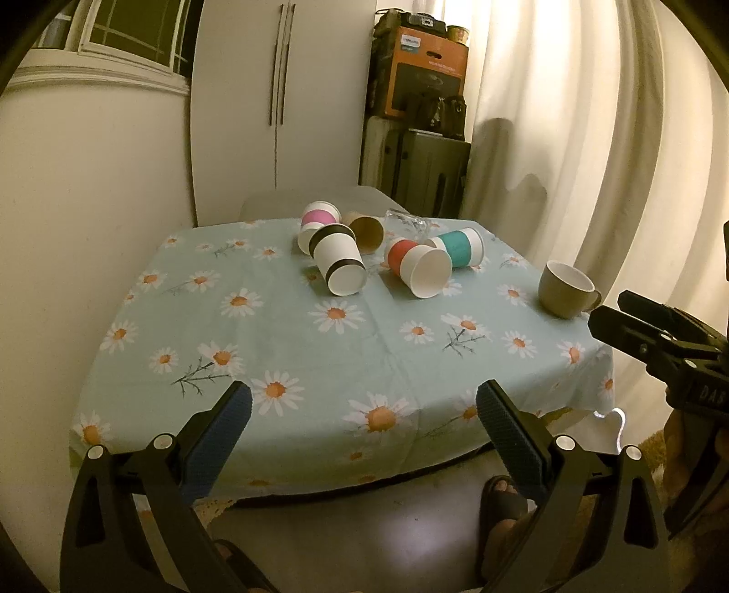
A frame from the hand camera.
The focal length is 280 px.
<question>How far does the camera sit from the surface at (181, 420)?
[a] 0.204 metres
[b] 0.351 metres
[c] 1.039 metres
[d] 0.603 metres</question>
<answer>a</answer>
<question>am i right that the surface at (394, 233) is further from camera than the surface at (411, 159)
[a] No
[b] Yes</question>
<answer>a</answer>
<question>If I'm looking through this camera, how far away is the surface at (501, 523)?
[a] 0.197 metres
[b] 0.409 metres
[c] 0.850 metres</question>
<answer>b</answer>
<question>Quick one: depth of the surface at (380, 84)?
[a] 3.388 metres
[b] 1.976 metres
[c] 1.152 metres
[d] 0.672 metres</question>
<answer>c</answer>
<question>Distance of the surface at (168, 429) from the lens?
[a] 0.192 metres
[b] 0.128 metres</question>
<answer>a</answer>
